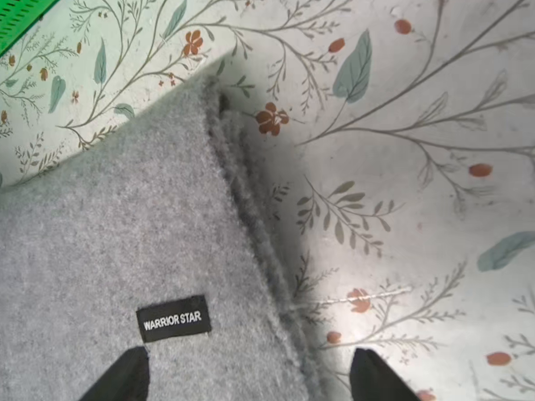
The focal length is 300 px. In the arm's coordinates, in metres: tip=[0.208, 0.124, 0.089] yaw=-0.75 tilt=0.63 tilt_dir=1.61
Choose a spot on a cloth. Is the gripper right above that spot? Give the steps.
Cloth: pixel (136, 227)
Spot straight below the gripper: (324, 285)
Gap right in the image ≈ -0.097 m
Gap up in the image ≈ 0.030 m
Image right, in the arm's axes = (cos(yaw), sin(yaw)) = (cos(-0.75), sin(-0.75)) = (0.732, -0.682)
Image up, in the arm's axes = (-sin(yaw), cos(yaw)) = (0.682, 0.732)
Move = gap right * image right + gap up * image up = -0.097 * (0.732, -0.682) + 0.030 * (0.682, 0.732) = (-0.051, 0.088) m
Target = tip + move = (0.208, 0.124) + (-0.051, 0.088) = (0.157, 0.212) m
Length of the move = sqrt((-0.051)^2 + 0.088^2) = 0.102 m
Lined up (within 0.02 m)? 0.102 >= 0.02, so no
